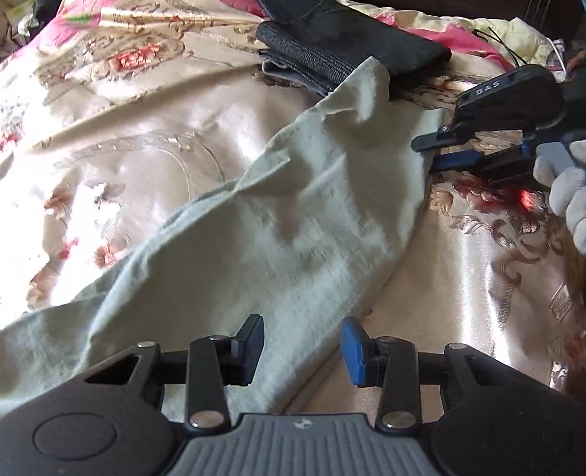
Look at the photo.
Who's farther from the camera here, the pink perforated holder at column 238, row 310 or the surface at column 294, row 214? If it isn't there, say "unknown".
unknown
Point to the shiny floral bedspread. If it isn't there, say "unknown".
column 93, row 127
